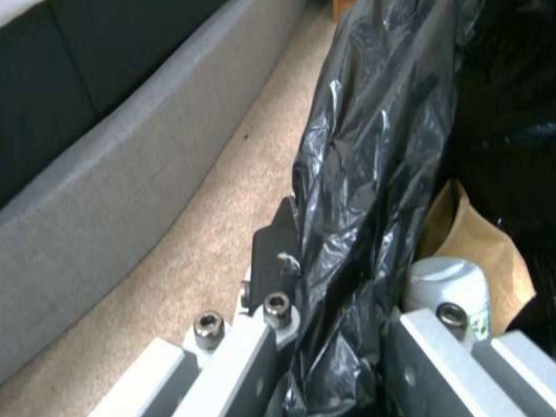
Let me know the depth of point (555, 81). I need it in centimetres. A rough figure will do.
18 centimetres from the camera.

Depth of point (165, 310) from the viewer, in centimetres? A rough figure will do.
Around 51 centimetres.

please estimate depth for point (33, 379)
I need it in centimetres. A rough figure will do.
About 46 centimetres from the camera.

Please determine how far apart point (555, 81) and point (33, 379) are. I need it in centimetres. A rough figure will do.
Approximately 61 centimetres.

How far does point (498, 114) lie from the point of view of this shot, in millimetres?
The camera is 198 millimetres from point (498, 114).

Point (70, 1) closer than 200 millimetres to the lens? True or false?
false

